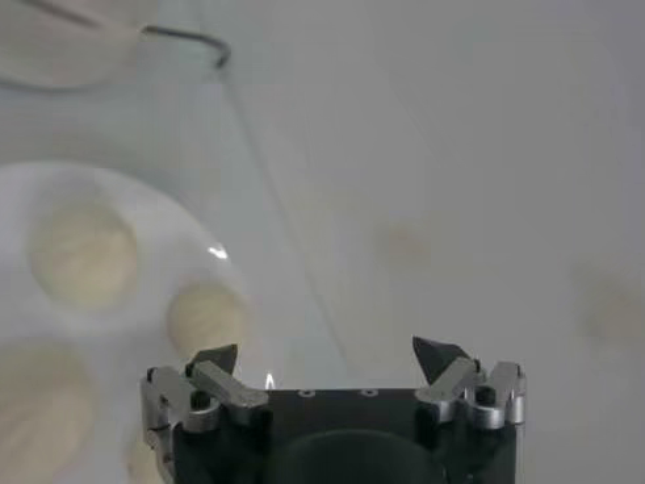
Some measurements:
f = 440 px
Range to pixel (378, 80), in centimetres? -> 54.6 centimetres or so.
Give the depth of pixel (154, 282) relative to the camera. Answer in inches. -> Estimated at 15.5 inches.
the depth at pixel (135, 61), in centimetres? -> Estimated at 53.5 centimetres.
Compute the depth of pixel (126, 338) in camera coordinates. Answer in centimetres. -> Depth: 34.5 centimetres.
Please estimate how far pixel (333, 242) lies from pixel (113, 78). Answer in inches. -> Straight line: 13.0 inches.
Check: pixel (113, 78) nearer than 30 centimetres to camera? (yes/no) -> No
